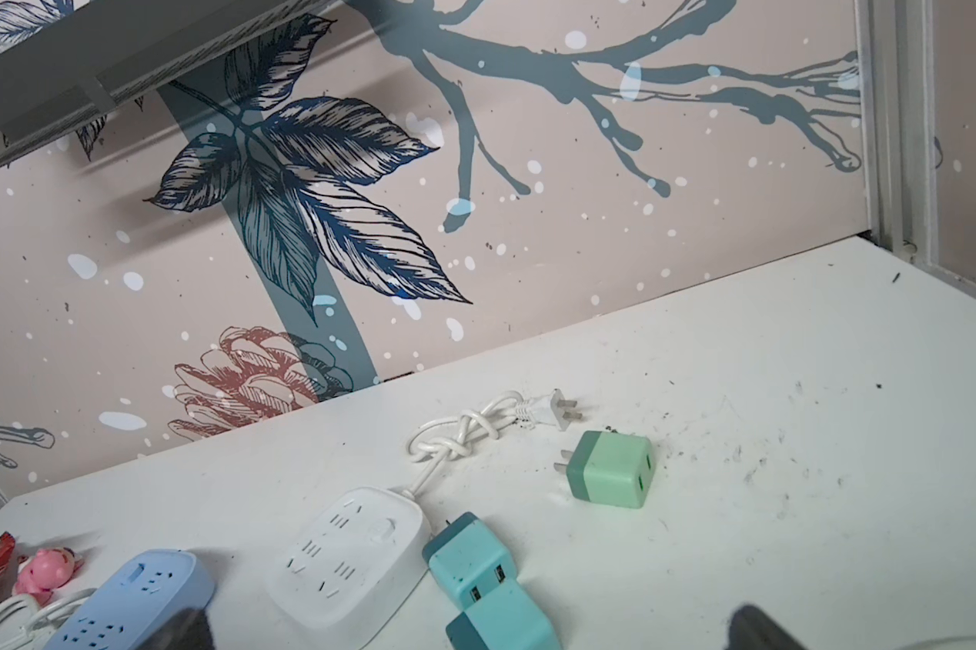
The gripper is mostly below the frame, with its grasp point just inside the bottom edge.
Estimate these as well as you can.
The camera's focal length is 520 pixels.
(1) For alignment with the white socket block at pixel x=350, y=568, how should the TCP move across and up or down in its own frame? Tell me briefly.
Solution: It's 2.8 inches left and 7.2 inches down.
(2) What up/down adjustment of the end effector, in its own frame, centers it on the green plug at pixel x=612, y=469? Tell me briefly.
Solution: It's 5.0 inches down in the gripper's frame.
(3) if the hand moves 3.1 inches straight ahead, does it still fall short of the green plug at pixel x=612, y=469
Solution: Yes.
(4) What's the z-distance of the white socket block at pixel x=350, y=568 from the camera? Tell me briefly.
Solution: Roughly 12.8 inches from the viewpoint.
